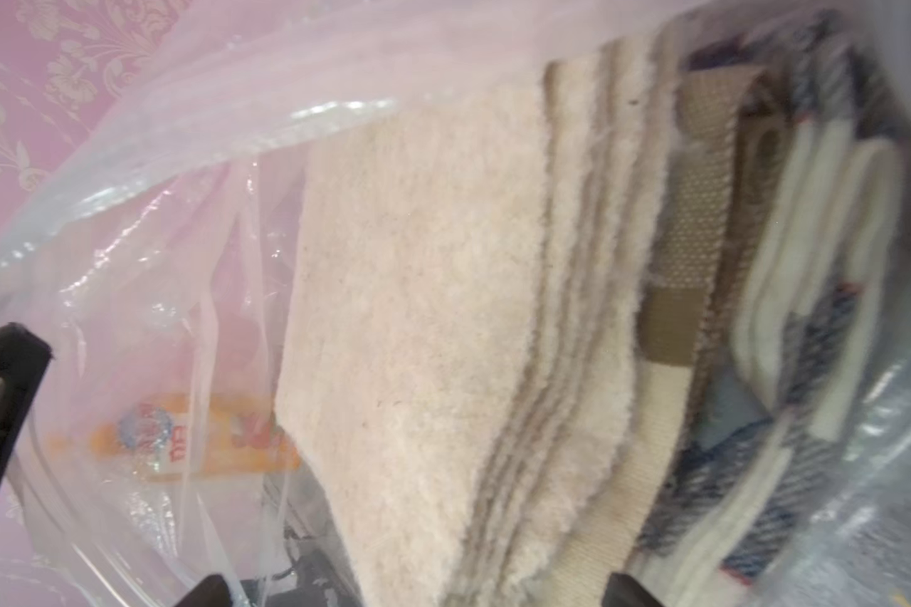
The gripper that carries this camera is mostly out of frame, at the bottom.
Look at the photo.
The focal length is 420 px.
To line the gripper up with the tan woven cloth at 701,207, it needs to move 8.3cm right.
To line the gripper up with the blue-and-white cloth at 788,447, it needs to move 13.1cm right.
